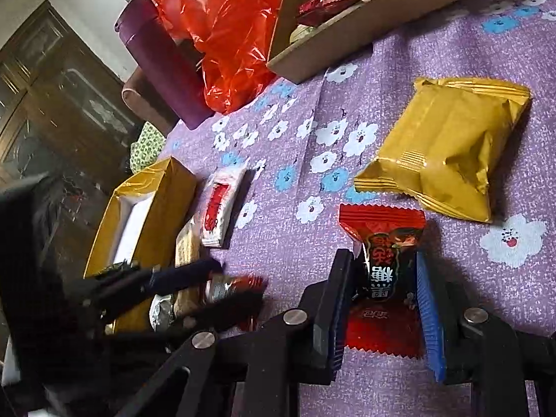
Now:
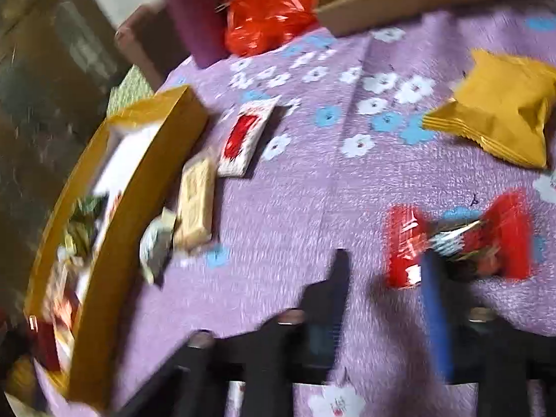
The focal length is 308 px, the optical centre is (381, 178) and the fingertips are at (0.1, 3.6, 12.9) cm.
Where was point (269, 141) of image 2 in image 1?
[241, 209]
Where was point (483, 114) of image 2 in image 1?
[408, 171]
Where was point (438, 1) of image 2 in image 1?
[386, 24]
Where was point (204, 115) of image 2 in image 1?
[193, 182]
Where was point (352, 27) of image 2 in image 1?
[310, 70]
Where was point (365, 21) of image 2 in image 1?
[320, 62]
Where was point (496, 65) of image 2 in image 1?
[431, 99]
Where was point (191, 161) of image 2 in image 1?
[181, 232]
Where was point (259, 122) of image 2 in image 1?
[229, 192]
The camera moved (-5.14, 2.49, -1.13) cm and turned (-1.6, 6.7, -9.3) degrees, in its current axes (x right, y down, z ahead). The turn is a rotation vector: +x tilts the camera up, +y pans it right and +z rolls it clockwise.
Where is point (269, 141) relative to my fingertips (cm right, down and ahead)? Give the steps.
Match in image 1: (241, 209)
Lens distortion: too large to triangulate
Estimated depth ≈ 21.6 cm
Right of the camera ≈ -8.3 cm
Down from the camera ≈ -2.7 cm
Offset = (right, down, depth) − fingertips = (-8.3, -2.7, 21.6) − (0.1, 3.6, 12.9) = (-8.4, -6.3, 8.7) cm
Between the fingers? no
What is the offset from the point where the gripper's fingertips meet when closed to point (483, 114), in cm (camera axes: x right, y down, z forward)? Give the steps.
Match in image 1: (408, 171)
Lens distortion: small
With the camera's turn undone = (408, 171) rotated by (1.6, -6.7, 9.3) degrees = (374, 164)
Parallax in x = 374 − 483 = -109 px
Pixels from centre = 374 − 381 = -7 px
Depth = (focal length × move right − pixels from centre × move ahead) / parallax = (308 × (-5.14) − (-7) × (-1.13)) / (-109) = (-1583.12 − 7.91) / (-109) = -1591.03 / (-109) = 14.6 cm
Right of the camera ≈ 5.1 cm
Down from the camera ≈ -3.2 cm
Offset = (right, down, depth) − fingertips = (5.1, -3.2, 14.6) − (0.1, 3.6, 12.9) = (5.0, -6.8, 1.7) cm
Between the fingers? no
